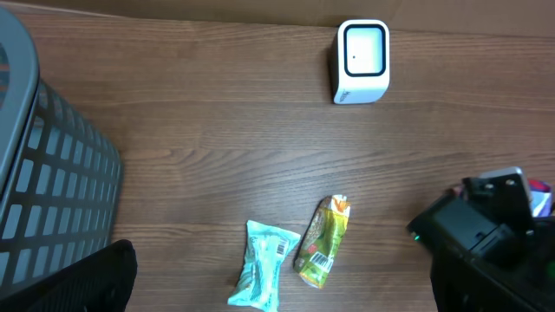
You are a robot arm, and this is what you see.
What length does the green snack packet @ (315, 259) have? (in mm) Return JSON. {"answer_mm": 135}
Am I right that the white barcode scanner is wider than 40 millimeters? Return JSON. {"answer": true}
